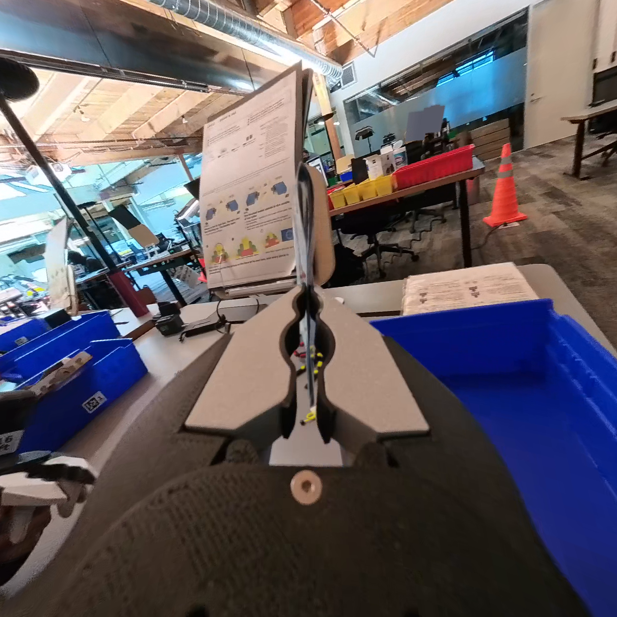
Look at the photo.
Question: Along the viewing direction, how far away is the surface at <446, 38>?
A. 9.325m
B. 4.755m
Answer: B. 4.755m

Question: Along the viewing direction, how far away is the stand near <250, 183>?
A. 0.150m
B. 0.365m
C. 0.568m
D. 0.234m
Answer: C. 0.568m

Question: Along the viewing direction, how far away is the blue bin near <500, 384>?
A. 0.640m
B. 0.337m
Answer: B. 0.337m

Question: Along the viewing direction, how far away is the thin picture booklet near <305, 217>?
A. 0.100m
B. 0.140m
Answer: B. 0.140m

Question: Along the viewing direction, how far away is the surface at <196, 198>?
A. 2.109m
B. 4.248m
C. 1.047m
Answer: A. 2.109m

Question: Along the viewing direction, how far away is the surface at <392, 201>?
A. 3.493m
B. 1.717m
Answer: B. 1.717m

